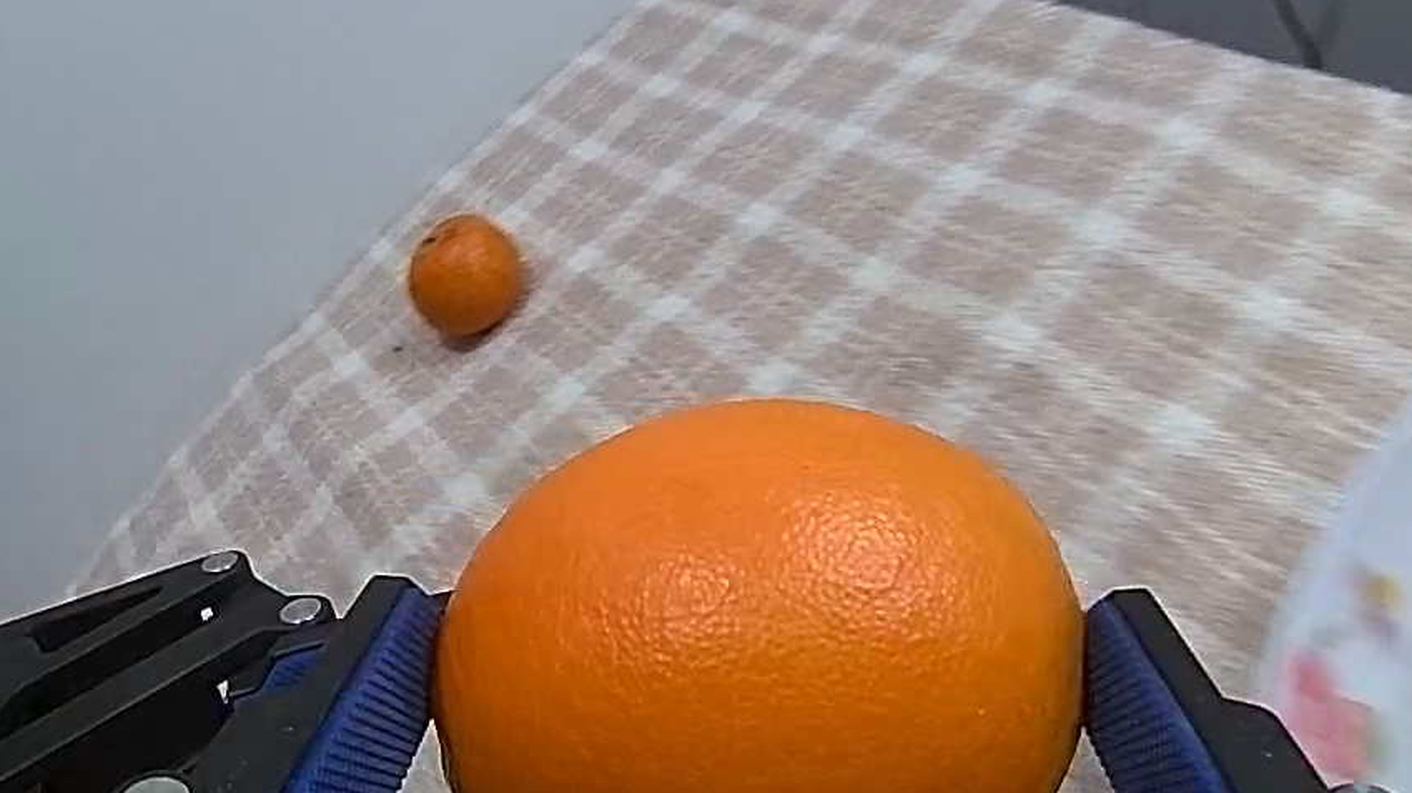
<question>If someone at the camera is told to take the rightmost of the two, which do they pick, the small mandarin at (464, 275) or the large orange at (760, 654)?</question>
<answer>the large orange</answer>
<question>Would pushing the small mandarin at (464, 275) away from the large orange at (760, 654) send it rightward in this image?</question>
<answer>no</answer>
<question>Does the large orange at (760, 654) fail to be farther from the lens than the small mandarin at (464, 275)?</question>
<answer>yes</answer>
<question>Which of the small mandarin at (464, 275) or the large orange at (760, 654) could a straight wire from the camera reach only using the longer length?</question>
<answer>the small mandarin</answer>
